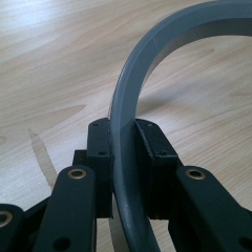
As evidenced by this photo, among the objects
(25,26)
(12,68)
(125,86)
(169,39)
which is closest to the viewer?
(125,86)

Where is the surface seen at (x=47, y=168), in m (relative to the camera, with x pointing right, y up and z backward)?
(-0.062, -0.033, -0.174)

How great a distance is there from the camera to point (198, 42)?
0.919 feet

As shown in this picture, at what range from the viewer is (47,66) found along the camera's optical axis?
21.0 centimetres

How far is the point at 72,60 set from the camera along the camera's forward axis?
0.221 metres

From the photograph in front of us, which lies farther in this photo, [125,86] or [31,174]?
[31,174]

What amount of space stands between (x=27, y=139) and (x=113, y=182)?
118mm

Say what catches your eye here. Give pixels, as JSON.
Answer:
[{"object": "band", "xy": [126, 110]}]

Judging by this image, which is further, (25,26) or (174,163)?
(25,26)

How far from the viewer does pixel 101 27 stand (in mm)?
249

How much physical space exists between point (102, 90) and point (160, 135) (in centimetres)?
13.8

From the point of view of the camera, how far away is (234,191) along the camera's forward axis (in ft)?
0.696

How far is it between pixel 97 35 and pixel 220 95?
147mm

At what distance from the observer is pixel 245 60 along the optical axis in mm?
289

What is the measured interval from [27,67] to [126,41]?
109mm

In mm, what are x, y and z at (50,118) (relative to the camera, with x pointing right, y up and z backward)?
(-65, 7, -191)

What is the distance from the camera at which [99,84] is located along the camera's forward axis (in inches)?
8.57

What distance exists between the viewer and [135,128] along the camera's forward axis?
3.87 inches
